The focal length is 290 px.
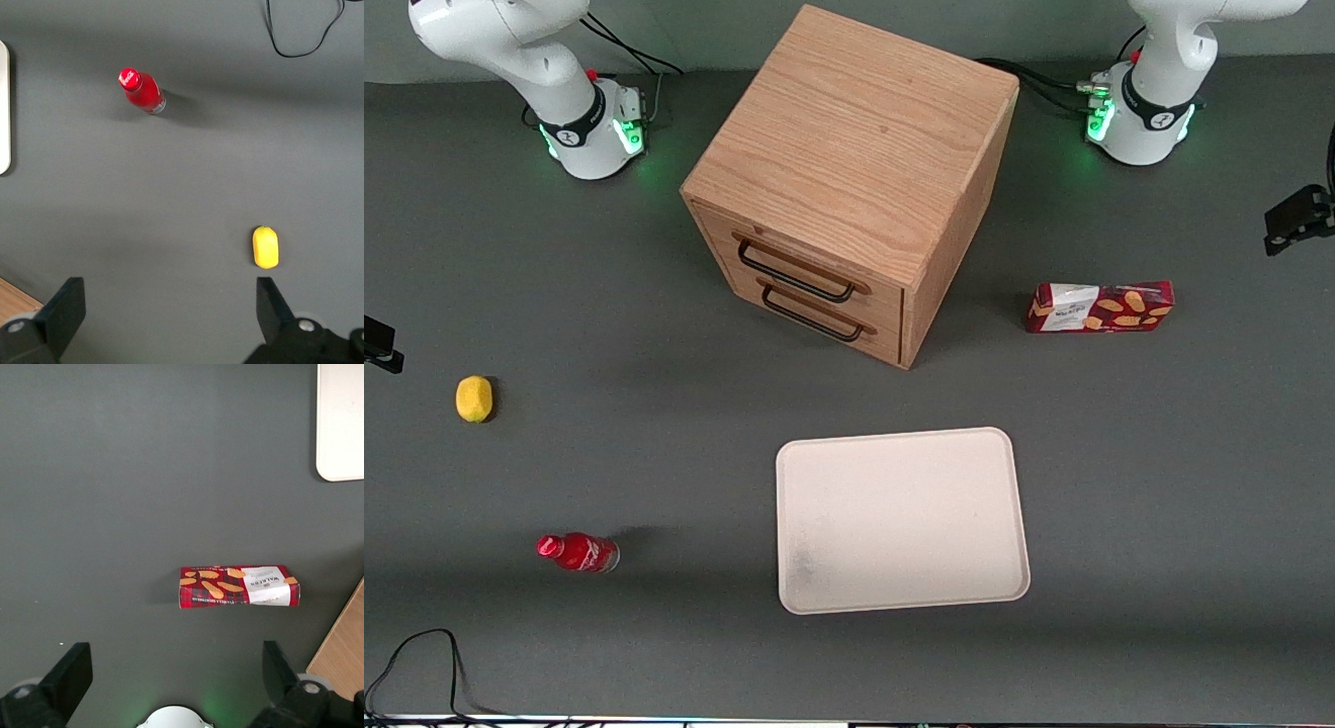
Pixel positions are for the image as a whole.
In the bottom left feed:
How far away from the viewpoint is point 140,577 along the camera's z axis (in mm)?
614

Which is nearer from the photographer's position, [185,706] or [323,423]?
[323,423]

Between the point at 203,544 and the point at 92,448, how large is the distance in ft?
0.912

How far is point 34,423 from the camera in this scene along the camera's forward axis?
552 mm

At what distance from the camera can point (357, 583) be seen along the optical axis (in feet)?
1.950

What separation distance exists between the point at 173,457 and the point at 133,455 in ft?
0.247

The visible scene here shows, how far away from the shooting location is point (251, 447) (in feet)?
1.783

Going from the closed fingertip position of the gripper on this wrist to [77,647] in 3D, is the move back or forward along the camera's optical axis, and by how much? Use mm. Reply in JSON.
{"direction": "back", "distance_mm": 19}

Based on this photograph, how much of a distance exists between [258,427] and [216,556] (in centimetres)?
25.6

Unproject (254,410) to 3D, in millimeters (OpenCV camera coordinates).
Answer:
(133, -245, 528)

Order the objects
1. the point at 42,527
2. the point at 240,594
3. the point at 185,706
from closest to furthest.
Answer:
the point at 240,594
the point at 42,527
the point at 185,706

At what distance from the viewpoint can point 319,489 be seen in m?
0.554

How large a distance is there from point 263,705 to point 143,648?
316mm

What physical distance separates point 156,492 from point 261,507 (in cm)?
20.7

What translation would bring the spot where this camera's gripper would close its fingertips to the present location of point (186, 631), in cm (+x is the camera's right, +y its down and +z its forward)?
(1.5, 13.2, 47.6)

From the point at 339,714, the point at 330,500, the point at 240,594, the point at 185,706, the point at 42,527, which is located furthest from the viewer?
the point at 185,706

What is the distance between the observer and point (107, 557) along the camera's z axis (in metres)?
0.607

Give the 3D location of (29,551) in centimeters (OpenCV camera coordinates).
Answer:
(-30.9, 1.2, 61.2)

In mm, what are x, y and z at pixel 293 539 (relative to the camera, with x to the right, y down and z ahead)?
(225, -13, 580)

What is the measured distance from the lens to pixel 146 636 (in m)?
0.646

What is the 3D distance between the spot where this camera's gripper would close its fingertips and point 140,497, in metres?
0.445

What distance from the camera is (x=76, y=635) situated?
2.144ft

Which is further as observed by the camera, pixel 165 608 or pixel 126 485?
pixel 165 608

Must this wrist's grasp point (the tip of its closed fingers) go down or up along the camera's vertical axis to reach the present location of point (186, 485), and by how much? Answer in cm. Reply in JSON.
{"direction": "up", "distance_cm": 17.0}

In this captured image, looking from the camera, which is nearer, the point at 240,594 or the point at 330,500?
the point at 240,594

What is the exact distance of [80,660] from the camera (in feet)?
0.450

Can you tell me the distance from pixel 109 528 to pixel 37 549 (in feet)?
0.508
